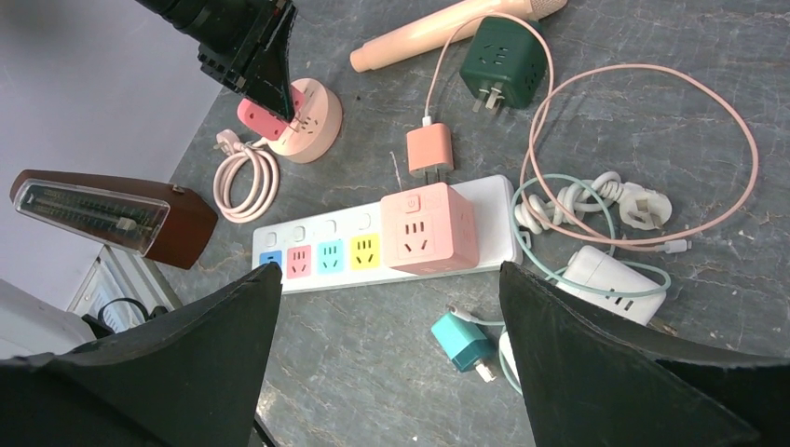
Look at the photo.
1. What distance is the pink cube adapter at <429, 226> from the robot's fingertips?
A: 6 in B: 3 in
A: 6 in
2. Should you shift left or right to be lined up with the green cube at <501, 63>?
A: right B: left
A: right
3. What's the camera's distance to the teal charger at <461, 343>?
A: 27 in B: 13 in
B: 13 in
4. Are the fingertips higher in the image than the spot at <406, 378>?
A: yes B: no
A: yes
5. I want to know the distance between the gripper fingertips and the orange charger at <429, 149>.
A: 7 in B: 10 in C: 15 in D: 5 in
B: 10 in
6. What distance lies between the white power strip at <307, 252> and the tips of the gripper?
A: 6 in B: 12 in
B: 12 in
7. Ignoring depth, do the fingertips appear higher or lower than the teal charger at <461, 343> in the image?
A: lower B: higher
B: higher
